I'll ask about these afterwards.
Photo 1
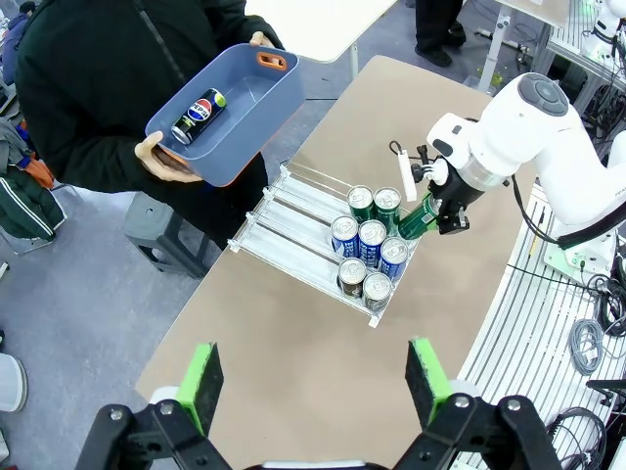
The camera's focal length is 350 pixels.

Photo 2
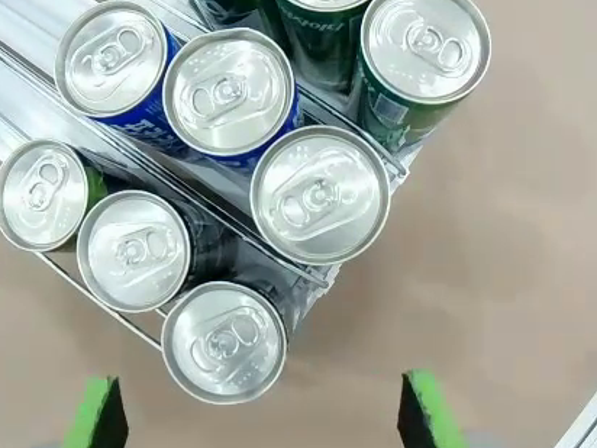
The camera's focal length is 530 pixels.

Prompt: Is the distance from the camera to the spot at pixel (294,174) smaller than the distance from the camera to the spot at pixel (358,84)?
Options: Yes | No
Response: Yes

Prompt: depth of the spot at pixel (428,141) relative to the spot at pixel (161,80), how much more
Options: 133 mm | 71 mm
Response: 133 mm

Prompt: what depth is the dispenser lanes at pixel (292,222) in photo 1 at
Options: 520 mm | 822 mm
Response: 822 mm

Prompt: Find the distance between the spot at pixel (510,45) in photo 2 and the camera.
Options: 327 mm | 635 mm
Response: 327 mm

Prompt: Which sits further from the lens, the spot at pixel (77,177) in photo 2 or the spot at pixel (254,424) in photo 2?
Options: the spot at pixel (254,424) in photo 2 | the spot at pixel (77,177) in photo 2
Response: the spot at pixel (254,424) in photo 2

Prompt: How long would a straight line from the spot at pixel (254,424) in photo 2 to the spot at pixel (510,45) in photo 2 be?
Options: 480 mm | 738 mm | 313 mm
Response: 313 mm

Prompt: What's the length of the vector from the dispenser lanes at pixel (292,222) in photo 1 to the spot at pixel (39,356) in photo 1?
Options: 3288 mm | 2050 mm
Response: 2050 mm

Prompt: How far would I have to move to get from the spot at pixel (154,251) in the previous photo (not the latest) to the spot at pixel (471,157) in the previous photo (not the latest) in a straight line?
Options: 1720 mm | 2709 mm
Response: 1720 mm

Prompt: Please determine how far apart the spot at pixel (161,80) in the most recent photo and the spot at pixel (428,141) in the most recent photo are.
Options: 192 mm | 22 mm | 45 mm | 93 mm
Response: 192 mm

